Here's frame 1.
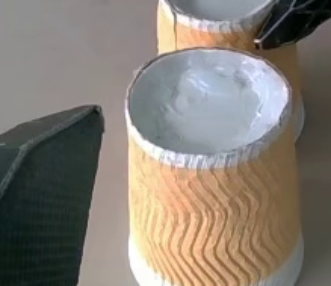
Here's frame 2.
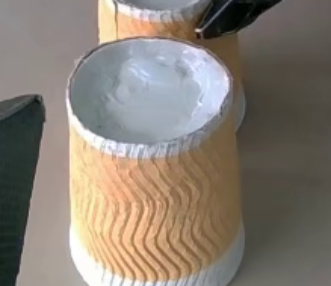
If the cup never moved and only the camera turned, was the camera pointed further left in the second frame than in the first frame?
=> no
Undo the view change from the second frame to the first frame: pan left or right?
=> right
